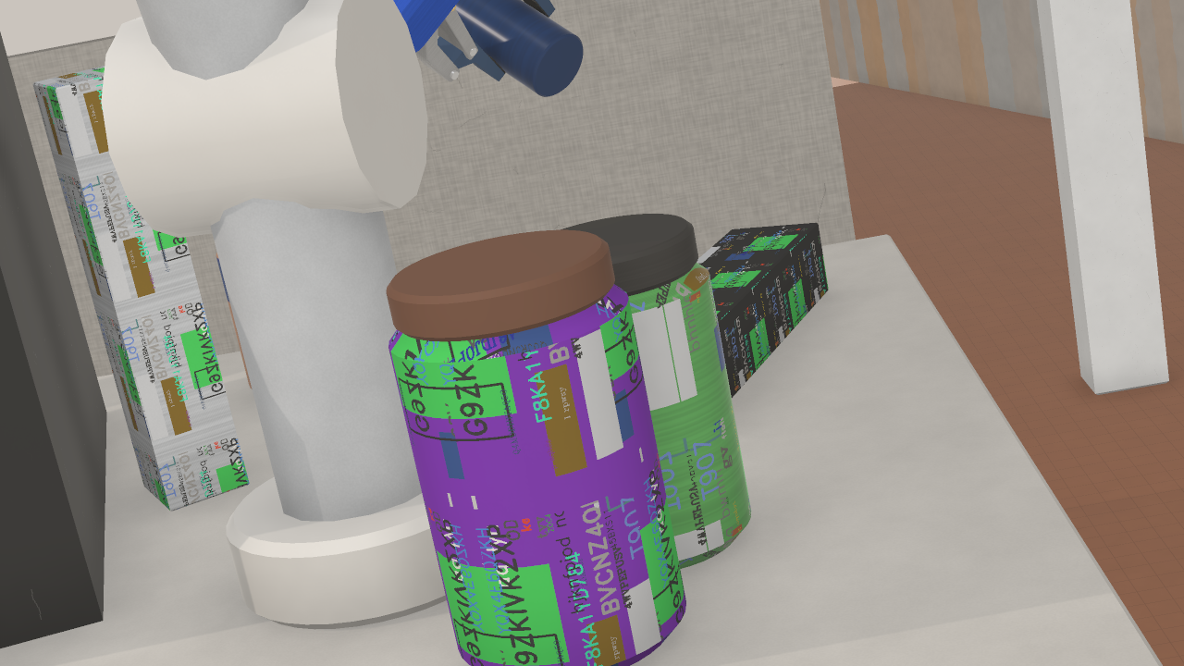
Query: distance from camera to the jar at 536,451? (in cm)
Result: 57.1 cm
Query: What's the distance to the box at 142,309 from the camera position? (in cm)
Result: 81.1 cm
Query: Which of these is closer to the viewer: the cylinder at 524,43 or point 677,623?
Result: point 677,623
